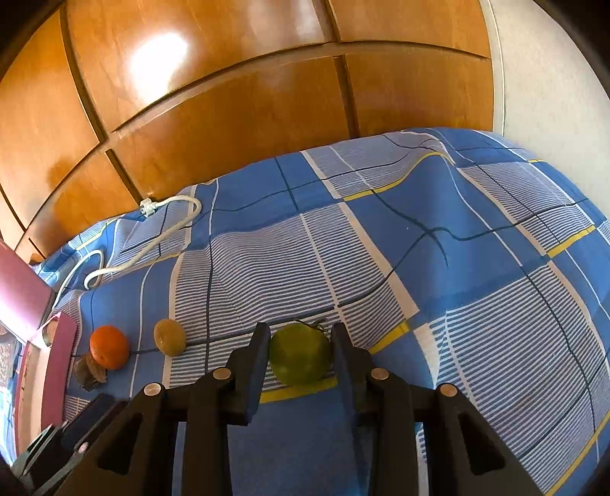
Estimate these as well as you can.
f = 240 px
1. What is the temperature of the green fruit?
The photo cannot show that.
2. What's the camera depth reading for point (227, 265), in inches?
Point (227, 265) sits about 7.7 inches away.
3. Which one is deeper in the image, the green fruit at (299, 359) or the yellowish fruit at (169, 337)?
I think the yellowish fruit.
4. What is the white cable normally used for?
It is normally used to carry electrical power or data to a device.
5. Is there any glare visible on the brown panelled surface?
Yes, a bright reflection of light is visible on the upper left part of the glossy brown panels.
